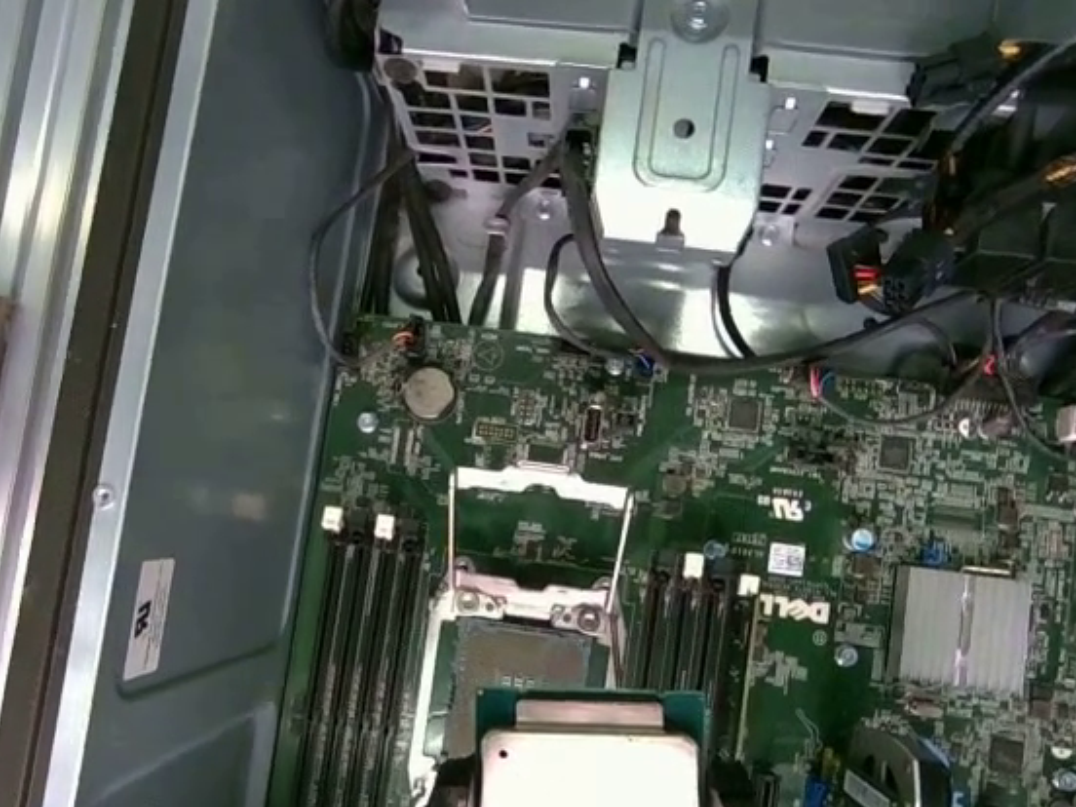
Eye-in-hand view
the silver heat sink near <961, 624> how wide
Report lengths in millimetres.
47 millimetres
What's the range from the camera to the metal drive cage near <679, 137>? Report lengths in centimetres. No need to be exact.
23 centimetres
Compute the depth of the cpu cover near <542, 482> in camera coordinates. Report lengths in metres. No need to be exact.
0.30 metres
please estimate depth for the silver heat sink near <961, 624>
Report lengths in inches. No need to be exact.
11 inches
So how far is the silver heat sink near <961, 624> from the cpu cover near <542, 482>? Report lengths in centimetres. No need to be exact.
16 centimetres
